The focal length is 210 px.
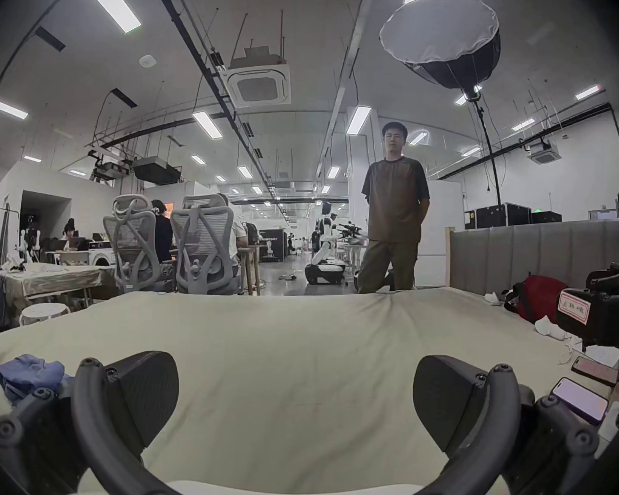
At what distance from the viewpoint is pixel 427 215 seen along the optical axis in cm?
305.1

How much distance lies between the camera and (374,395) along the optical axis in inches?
12.38

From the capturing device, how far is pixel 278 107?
17.940ft

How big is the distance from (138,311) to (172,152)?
7611 millimetres

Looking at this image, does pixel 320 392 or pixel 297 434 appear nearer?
pixel 297 434

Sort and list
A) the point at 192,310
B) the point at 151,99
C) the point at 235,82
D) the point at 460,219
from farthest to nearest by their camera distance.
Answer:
1. the point at 151,99
2. the point at 460,219
3. the point at 235,82
4. the point at 192,310

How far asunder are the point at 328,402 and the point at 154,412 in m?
0.332

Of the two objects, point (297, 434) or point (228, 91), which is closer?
point (297, 434)

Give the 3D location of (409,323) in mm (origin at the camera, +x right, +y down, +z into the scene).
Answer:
(344, 257, 656)

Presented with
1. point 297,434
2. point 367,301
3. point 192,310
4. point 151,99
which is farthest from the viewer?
point 151,99

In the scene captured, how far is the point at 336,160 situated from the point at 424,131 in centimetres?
347.3

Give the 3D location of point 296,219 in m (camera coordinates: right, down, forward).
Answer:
(-0.476, -1.021, 7.775)

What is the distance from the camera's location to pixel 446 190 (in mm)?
3001

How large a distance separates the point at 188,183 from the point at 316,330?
7.280 meters

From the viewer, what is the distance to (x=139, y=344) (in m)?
0.430

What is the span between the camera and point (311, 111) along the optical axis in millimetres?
5653

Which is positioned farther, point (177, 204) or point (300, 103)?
point (177, 204)

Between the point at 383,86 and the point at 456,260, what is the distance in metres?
5.637

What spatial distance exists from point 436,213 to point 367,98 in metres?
4.290

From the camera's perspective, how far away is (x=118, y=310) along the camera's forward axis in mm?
647

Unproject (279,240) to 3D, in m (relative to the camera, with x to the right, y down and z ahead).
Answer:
(-1.023, -0.249, 7.332)

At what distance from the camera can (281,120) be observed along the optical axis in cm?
610.0

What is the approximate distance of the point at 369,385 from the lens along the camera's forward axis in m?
0.347
